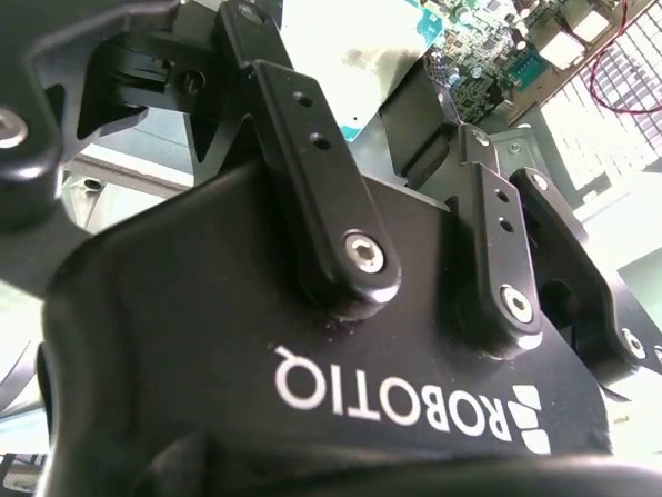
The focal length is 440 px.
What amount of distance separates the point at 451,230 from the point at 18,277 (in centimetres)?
8.5

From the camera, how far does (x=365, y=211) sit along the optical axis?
80 mm

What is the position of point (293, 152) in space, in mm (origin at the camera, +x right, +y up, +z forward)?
(-7, 17, 81)

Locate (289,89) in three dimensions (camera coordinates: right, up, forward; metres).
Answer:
(-0.009, 0.033, 0.093)

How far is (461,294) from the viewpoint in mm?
88

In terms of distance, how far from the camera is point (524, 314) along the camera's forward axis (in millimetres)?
83

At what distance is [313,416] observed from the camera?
6.1 centimetres

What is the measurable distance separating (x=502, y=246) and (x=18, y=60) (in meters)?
0.097

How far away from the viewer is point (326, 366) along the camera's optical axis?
0.066 meters

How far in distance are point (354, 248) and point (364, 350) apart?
0.055 feet

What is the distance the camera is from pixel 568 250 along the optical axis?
0.393ft

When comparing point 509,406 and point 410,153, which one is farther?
point 410,153

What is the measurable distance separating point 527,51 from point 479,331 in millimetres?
287

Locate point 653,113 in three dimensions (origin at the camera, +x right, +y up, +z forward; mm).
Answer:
(167, 69, 222)

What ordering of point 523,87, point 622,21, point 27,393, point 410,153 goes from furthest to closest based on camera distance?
point 523,87 → point 27,393 → point 622,21 → point 410,153

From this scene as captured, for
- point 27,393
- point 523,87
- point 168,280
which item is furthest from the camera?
point 523,87

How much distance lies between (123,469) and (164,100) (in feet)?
0.303

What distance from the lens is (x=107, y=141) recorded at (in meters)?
0.182

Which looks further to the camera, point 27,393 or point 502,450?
point 27,393

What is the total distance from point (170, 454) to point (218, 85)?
0.308ft

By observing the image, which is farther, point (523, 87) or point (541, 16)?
point (523, 87)

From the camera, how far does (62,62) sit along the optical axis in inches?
3.40

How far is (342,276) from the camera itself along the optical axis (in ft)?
0.221
